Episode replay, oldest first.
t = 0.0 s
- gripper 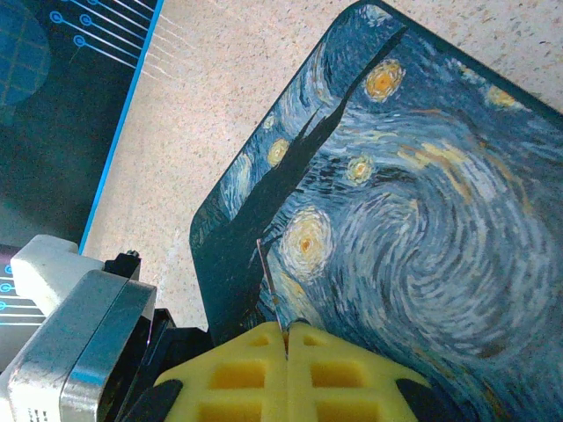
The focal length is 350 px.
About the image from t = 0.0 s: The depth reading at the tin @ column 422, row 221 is 85 mm.
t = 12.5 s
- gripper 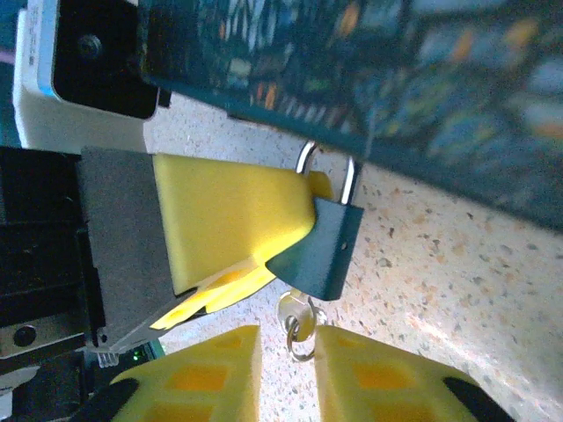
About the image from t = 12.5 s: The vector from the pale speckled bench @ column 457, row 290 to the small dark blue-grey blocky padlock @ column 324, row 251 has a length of 45 mm.
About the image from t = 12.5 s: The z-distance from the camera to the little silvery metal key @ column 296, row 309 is 168 mm.
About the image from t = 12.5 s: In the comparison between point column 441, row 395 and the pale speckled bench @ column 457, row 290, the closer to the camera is point column 441, row 395.
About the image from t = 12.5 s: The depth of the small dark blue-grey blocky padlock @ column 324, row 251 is 96 mm.
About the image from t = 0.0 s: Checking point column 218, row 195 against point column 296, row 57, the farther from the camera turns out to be point column 296, row 57.
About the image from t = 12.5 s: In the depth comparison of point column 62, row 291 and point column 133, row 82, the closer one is point column 62, row 291.
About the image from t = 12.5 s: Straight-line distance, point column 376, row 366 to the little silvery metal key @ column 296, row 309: 98 mm.
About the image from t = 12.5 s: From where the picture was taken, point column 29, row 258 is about 103 mm away.
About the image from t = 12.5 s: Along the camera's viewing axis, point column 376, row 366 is 72 mm out.
